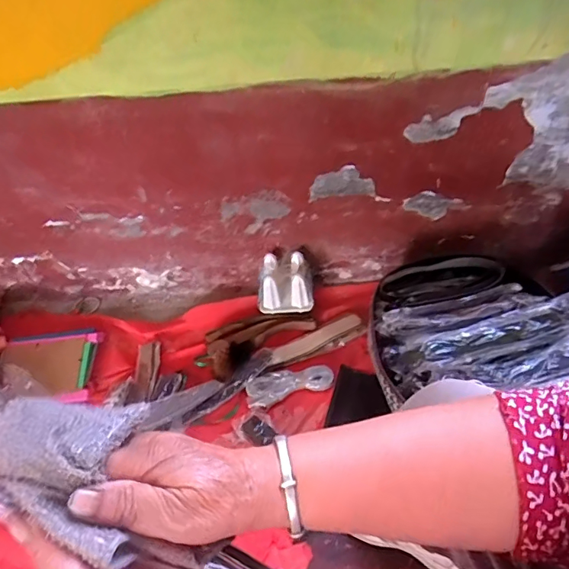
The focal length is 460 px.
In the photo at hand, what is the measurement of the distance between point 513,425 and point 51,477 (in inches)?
10.74

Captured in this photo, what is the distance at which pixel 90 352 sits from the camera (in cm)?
102.5

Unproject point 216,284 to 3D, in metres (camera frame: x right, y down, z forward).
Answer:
(-0.175, 0.001, 1.187)

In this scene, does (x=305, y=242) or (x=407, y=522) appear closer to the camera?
(x=407, y=522)

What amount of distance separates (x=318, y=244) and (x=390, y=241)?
6.55 inches

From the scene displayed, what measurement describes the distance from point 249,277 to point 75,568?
37.99 inches

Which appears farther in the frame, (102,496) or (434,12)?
(434,12)

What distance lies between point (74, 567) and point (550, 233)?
1.094m

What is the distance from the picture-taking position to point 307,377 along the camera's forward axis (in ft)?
3.081

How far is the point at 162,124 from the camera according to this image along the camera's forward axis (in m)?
0.887

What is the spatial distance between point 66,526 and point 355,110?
809mm

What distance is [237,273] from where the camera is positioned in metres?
1.156

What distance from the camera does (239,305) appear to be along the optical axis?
1.080m

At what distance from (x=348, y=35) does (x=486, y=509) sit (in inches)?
29.21

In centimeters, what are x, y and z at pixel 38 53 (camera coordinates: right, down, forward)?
(-42.3, -39.8, 79.7)

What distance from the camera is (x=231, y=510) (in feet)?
0.833

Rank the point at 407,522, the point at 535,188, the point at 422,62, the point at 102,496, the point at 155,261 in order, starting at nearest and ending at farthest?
the point at 102,496 → the point at 407,522 → the point at 422,62 → the point at 535,188 → the point at 155,261

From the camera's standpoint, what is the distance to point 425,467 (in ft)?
0.926

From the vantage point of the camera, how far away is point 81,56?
79.2 cm

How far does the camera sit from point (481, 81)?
2.660 ft

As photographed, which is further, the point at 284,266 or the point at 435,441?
the point at 284,266

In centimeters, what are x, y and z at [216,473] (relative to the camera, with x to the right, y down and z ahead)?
(-3.8, 10.5, 25.9)

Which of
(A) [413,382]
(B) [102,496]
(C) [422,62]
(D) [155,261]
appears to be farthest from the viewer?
(D) [155,261]
